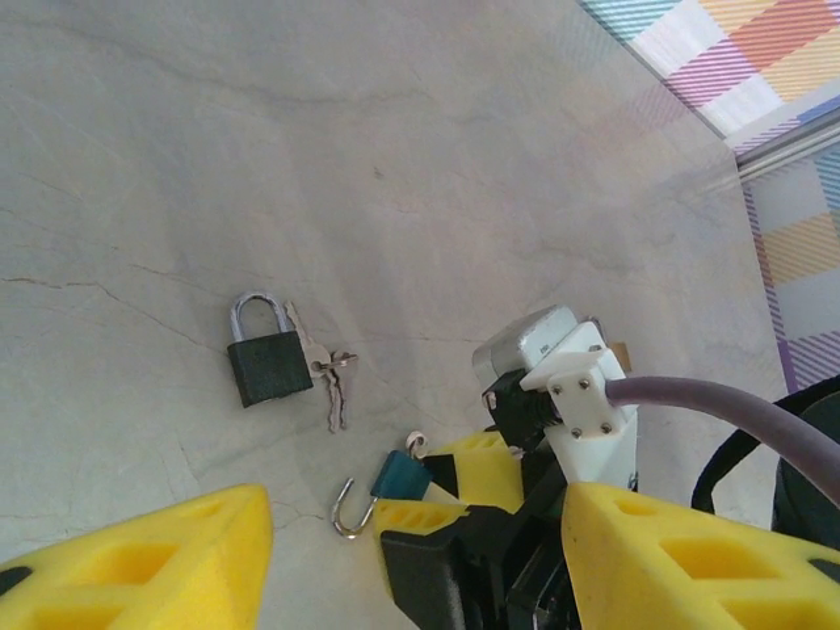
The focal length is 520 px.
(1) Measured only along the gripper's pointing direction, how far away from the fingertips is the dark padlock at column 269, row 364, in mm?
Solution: 126mm.
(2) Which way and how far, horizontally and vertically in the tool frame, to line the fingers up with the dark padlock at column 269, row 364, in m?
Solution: Left 0.063m; down 0.045m.
